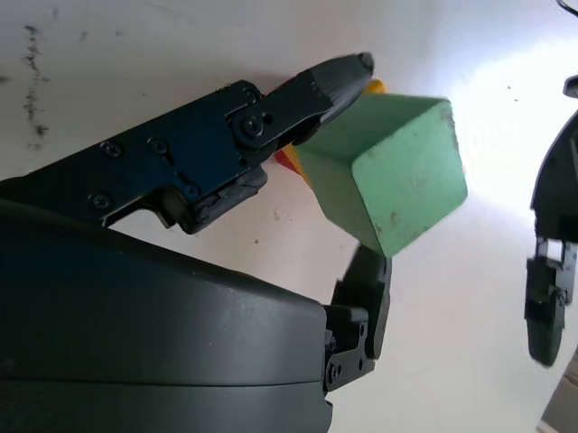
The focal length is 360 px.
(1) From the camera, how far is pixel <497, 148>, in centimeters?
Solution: Roughly 35.4 centimeters
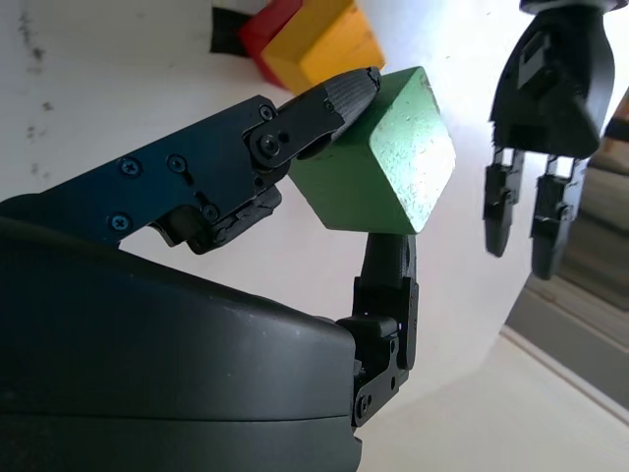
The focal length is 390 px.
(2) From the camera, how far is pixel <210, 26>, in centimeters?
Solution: Roughly 26.4 centimeters
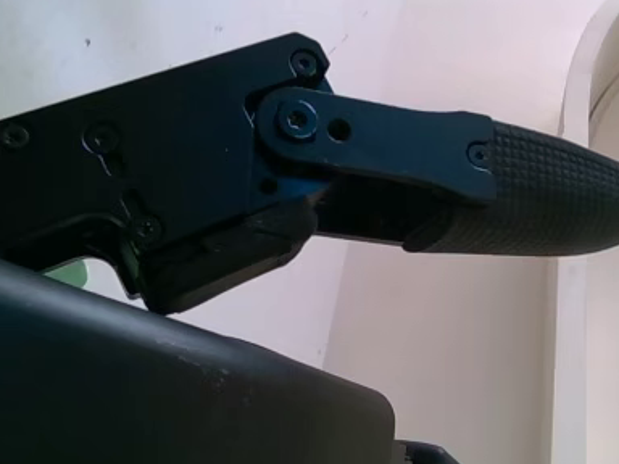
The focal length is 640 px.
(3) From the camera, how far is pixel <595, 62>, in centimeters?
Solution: Roughly 70.0 centimeters
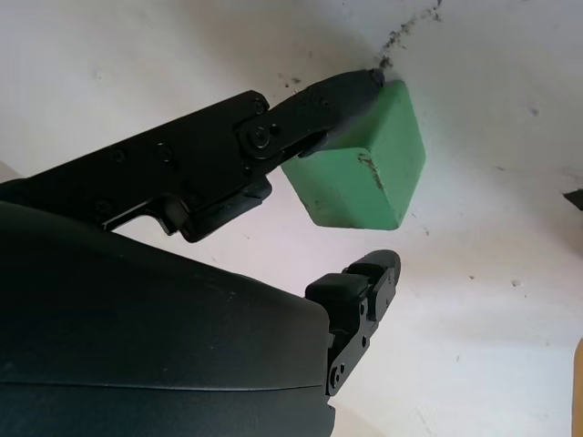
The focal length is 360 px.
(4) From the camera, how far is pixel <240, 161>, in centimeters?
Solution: Roughly 9.0 centimeters
